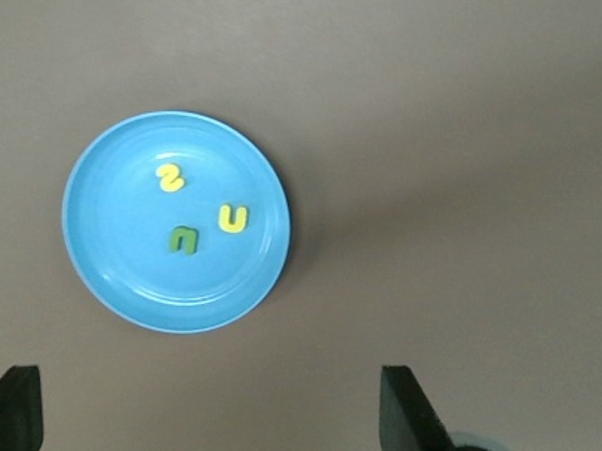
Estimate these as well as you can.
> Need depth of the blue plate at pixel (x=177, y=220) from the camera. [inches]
20.2 in
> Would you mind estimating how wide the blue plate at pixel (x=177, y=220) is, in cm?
19.7 cm
